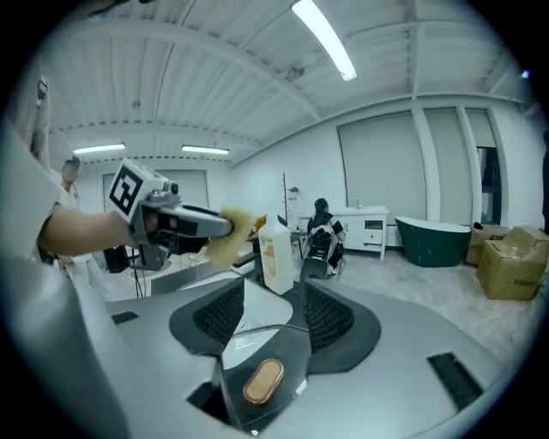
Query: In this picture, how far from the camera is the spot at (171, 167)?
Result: 372.4 cm.
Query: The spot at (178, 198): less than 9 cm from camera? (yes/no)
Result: No.
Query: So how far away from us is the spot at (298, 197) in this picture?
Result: 321.4 cm.
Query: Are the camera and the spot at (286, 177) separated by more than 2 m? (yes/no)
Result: Yes.
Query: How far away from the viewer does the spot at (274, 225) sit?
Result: 39.2 cm.
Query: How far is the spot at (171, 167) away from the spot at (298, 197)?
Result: 444.3 cm.
